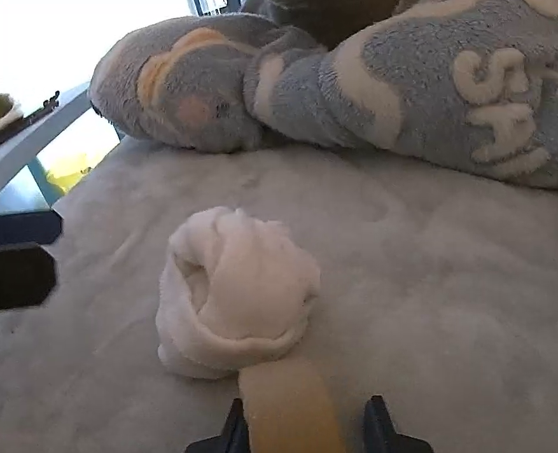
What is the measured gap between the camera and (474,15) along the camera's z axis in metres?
0.185

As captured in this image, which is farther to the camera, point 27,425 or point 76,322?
point 76,322

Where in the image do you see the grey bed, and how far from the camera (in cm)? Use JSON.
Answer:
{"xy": [468, 322], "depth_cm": 13.7}

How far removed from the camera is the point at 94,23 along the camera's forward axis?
4.646 feet

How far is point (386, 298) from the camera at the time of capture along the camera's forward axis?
0.511 feet

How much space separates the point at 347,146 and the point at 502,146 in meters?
0.099

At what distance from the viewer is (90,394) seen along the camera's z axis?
0.138m

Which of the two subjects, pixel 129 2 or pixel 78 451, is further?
pixel 129 2

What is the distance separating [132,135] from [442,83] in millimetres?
234

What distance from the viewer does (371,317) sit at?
149 millimetres

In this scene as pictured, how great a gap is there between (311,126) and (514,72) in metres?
0.129

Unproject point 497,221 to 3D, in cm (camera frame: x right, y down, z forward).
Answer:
(11.5, -0.7, 18.5)

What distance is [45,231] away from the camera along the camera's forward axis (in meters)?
0.176

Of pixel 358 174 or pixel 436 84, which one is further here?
pixel 358 174

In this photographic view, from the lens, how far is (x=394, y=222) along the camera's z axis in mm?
197

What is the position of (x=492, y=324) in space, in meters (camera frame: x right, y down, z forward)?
(0.083, 0.036, 0.133)

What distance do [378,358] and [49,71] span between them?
62.04 inches

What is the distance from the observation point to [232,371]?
13.4cm
